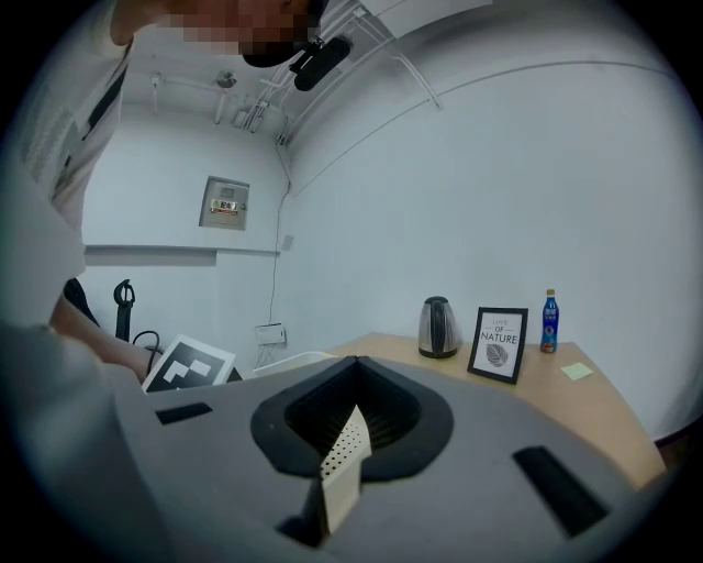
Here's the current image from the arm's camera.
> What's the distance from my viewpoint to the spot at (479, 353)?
40.4 centimeters
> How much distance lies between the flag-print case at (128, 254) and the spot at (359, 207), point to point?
Not in view
